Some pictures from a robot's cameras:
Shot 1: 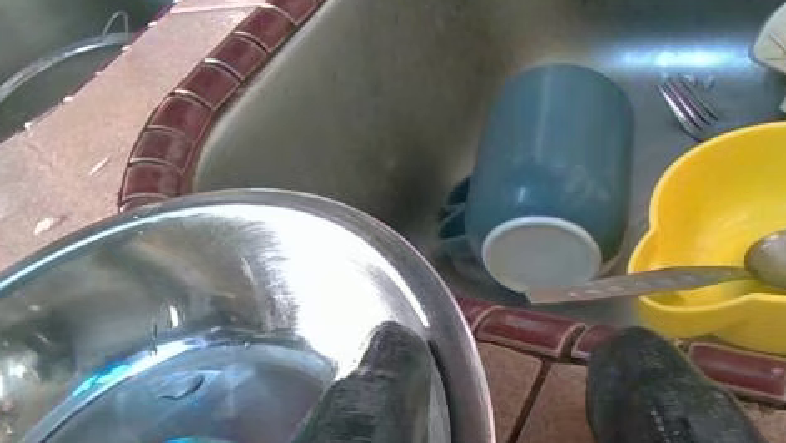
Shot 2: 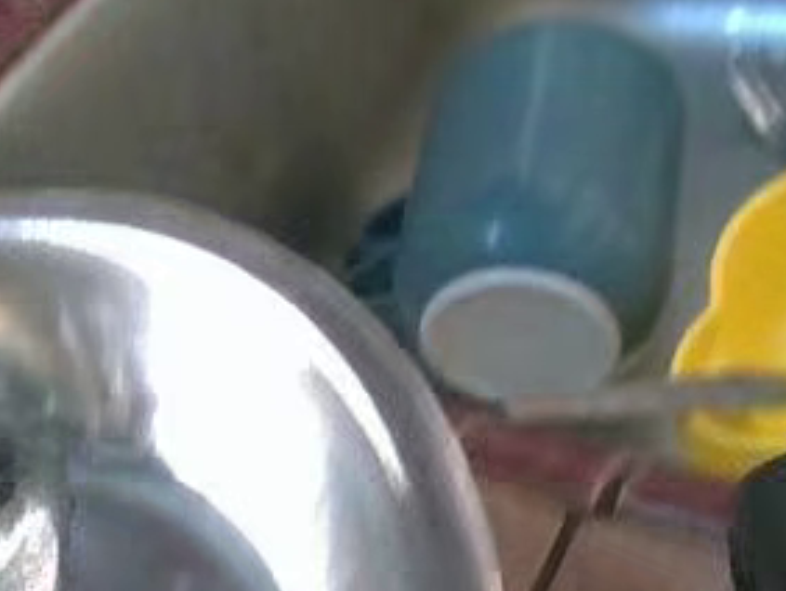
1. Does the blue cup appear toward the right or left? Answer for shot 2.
right
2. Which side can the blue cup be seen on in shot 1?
right
